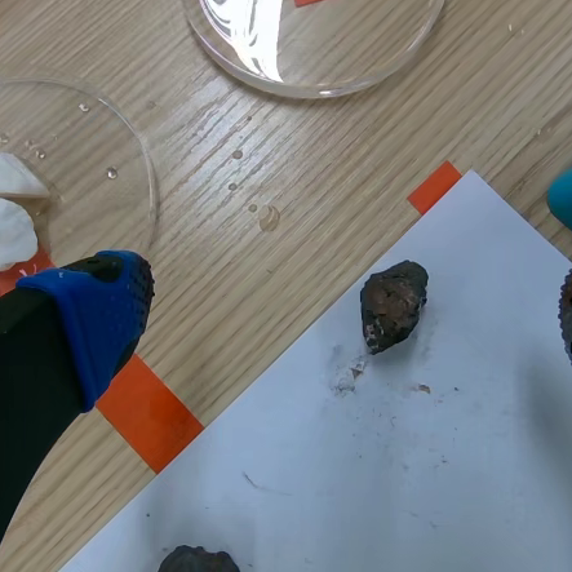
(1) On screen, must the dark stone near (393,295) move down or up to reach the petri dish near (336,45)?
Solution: Up
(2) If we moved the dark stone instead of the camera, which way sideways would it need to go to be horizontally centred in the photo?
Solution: Left
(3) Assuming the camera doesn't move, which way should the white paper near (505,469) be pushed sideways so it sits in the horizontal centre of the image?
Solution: Left
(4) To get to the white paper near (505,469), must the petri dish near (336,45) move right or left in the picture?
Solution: Right
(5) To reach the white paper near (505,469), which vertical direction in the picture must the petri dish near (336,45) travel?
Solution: Down
